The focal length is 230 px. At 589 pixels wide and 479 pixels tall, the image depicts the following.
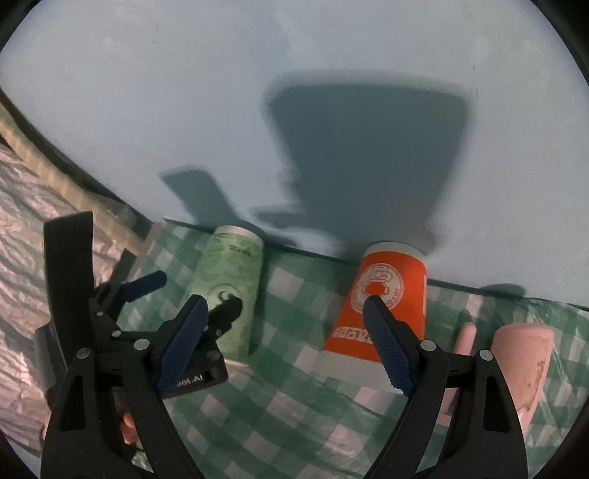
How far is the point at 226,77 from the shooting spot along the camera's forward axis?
85 millimetres

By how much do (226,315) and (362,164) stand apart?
12.9 cm

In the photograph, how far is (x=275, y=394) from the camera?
19.2cm

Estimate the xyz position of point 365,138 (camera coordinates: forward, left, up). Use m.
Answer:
(0.094, -0.037, 0.047)

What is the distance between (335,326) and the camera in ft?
0.51

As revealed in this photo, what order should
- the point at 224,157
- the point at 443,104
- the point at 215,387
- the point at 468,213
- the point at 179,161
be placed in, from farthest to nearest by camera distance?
the point at 215,387 → the point at 179,161 → the point at 224,157 → the point at 468,213 → the point at 443,104

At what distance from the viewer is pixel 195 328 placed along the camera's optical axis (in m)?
0.09

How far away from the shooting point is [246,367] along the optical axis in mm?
214

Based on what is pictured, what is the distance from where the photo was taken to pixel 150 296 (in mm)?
311

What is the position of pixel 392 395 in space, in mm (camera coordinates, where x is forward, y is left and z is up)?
(155, -97, -142)

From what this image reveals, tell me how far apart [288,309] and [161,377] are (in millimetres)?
180

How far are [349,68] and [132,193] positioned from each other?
1.335 feet

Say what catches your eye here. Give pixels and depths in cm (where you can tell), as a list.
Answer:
- pink mug (516, 368)
- orange paper cup (406, 287): 14.1 cm

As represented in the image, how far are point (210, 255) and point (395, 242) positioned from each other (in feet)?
0.55

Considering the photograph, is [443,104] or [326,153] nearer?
[443,104]

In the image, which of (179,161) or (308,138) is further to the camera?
(179,161)

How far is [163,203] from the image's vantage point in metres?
0.31

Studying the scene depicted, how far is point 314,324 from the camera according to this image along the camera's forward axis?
21.4cm
